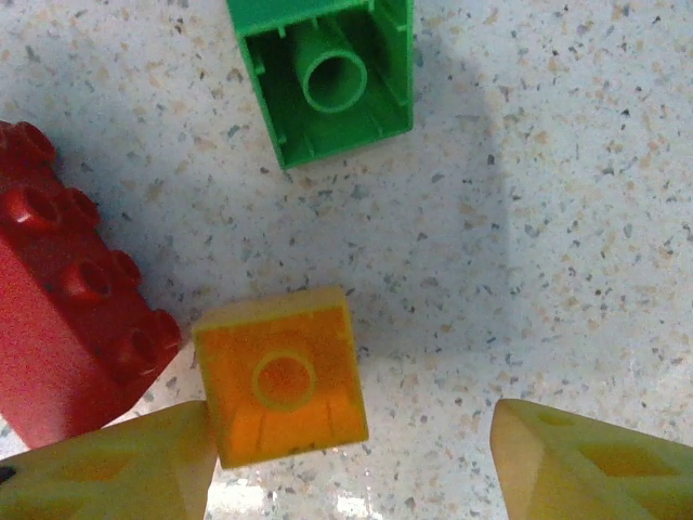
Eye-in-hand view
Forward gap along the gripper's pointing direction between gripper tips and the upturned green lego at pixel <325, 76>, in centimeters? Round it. 3cm
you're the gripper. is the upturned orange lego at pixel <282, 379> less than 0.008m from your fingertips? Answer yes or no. no
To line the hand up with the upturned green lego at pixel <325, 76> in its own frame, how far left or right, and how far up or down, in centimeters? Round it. left: 1cm, up: 7cm
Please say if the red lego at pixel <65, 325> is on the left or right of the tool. left
